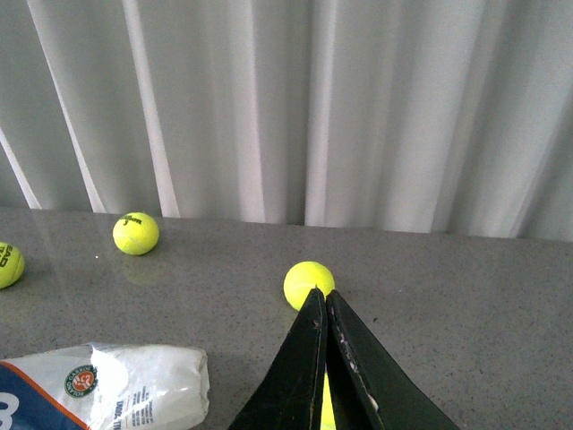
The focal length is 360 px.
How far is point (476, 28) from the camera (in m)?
0.473
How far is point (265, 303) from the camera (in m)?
0.496
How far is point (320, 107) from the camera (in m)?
0.556
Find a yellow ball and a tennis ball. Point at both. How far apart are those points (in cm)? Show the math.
Yellow ball: at (11, 257), depth ≈ 51.1 cm
Tennis ball: at (136, 230), depth ≈ 56.1 cm
Gap in the image plane ≈ 16.6 cm
Depth gap = 56.1 − 51.1 = 5.0 cm
Total distance = √(gap in the image plane² + depth gap²) = √(16.6² + 5.0²) = 17.3 cm
